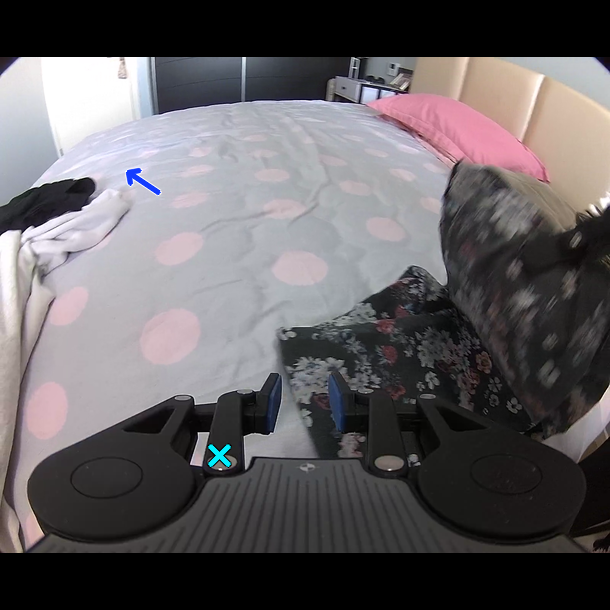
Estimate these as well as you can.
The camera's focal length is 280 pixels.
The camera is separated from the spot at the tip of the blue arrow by 555 mm.
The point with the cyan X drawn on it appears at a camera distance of 61 mm.
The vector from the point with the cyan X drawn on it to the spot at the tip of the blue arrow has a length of 768 mm.
